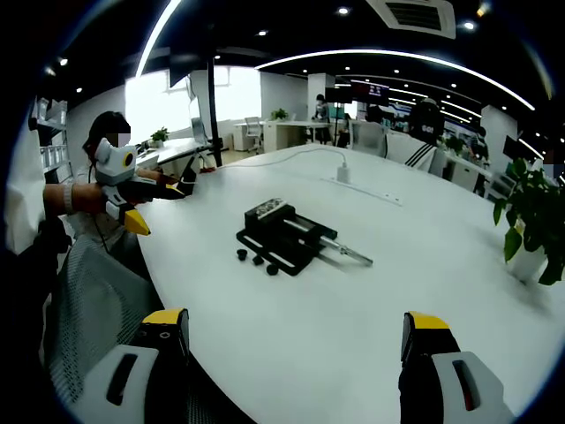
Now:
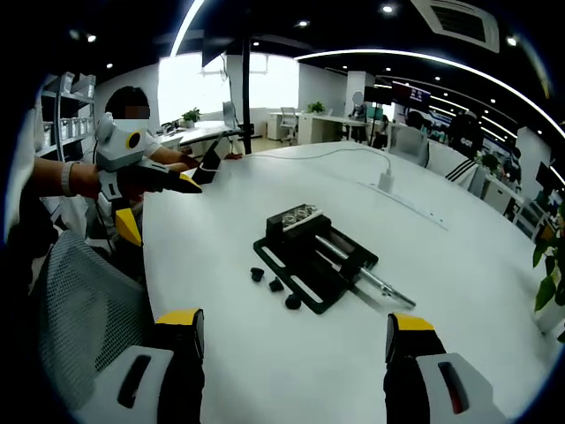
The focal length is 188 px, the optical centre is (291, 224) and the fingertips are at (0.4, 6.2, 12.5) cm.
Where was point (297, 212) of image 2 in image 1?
[268, 204]
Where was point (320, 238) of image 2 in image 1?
[288, 221]
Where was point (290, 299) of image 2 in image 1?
[269, 267]
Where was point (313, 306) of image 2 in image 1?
[288, 271]
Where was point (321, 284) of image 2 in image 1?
[293, 254]
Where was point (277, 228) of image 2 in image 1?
[253, 218]
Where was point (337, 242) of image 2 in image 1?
[302, 223]
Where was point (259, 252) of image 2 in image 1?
[242, 239]
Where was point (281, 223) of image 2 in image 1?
[255, 214]
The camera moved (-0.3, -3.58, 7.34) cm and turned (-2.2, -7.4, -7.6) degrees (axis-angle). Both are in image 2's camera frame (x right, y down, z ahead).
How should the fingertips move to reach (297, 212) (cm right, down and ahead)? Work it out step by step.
Same point in image 1: (268, 204)
Lens distortion: small
Corrected for the turn = (268, 204) rotated by (2.2, 7.4, 7.6) degrees = (296, 196)
Shift in y = 196 − 212 = -16 px
Pixels from centre = 196 − 224 = -28 px
Depth = (focal length × move down − pixels from centre × move ahead) / shift = (188 × (-3.58) − (-28) × 7.34) / (-16) = (-673.04 − (-205.52)) / (-16) = -467.52 / (-16) = 29.2 cm
Right of the camera ≈ 1.1 cm
Down from the camera ≈ -1.8 cm
From the fingertips = (right, down, depth) − fingertips = (1.1, -1.8, 29.2) − (0.4, 6.2, 12.5) = (0.7, -8.0, 16.7) cm
Would the fingertips close on that exact spot? no
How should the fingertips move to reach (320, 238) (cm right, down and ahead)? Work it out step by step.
Same point in image 1: (288, 221)
Lens distortion: small
Corrected for the turn = (288, 221) rotated by (2.2, 7.4, 7.6) degrees = (313, 215)
Shift in y = 215 − 238 = -23 px
Pixels from centre = 215 − 224 = -9 px
Depth = (focal length × move down − pixels from centre × move ahead) / shift = (188 × (-3.58) − (-9) × 7.34) / (-23) = (-673.04 − (-66.06)) / (-23) = -606.98 / (-23) = 26.4 cm
Right of the camera = (x − centre x) × depth / focal length = (320 − 291) × 26.4 / 188 = 4.1 cm
Down from the camera = (y − centre y) × depth / focal length = (238 − 224) × 26.4 / 188 = 2.0 cm
From the fingertips = (right, down, depth) − fingertips = (4.1, 2.0, 26.4) − (0.4, 6.2, 12.5) = (3.7, -4.2, 13.9) cm
Would the fingertips close on that exact spot? no
